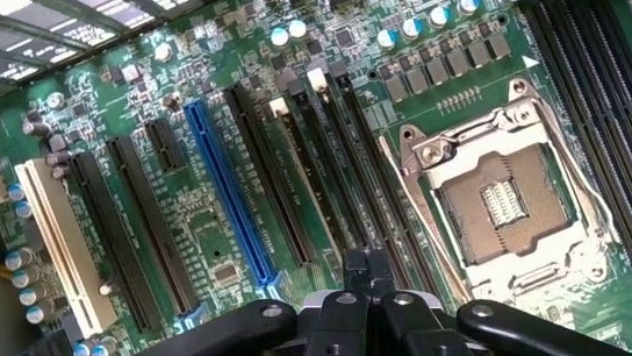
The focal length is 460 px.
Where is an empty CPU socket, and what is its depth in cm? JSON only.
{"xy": [503, 205], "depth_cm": 21.4}
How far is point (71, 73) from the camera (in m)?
0.223
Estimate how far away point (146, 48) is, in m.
0.222
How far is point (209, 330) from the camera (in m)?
0.093
